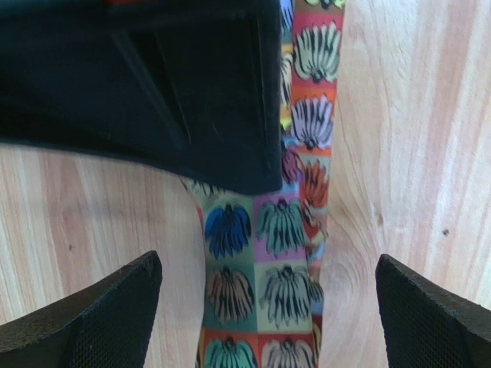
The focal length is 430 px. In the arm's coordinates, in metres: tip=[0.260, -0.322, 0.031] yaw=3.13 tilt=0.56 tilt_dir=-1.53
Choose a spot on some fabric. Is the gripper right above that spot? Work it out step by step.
Fabric: at (262, 230)
Going straight down, the gripper lands at: (267, 265)
Offset right in the image ~ -0.002 m
Offset up in the image ~ 0.012 m
Image right, in the arm's axes = (cos(yaw), sin(yaw)) = (cos(3.13), sin(3.13)) = (-1.000, 0.012)
Image up, in the arm's axes = (-sin(yaw), cos(yaw)) = (-0.012, -1.000)
Move = offset right * image right + offset up * image up = -0.002 * (-1.000, 0.012) + 0.012 * (-0.012, -1.000) = (0.002, -0.012) m
Goal = tip + move = (0.260, -0.322) + (0.002, -0.012) = (0.262, -0.334) m
Distance to move = sqrt(0.002**2 + (-0.012)**2) = 0.012 m
Lined up (within 0.02 m)? 0.012 < 0.02, so yes
